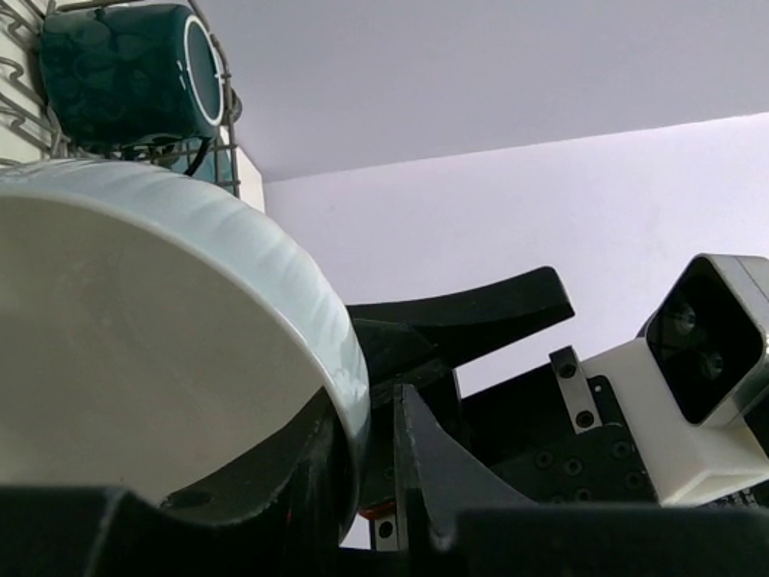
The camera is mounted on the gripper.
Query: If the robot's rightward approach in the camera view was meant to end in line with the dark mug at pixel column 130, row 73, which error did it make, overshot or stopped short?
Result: overshot
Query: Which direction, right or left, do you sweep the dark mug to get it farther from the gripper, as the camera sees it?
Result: left
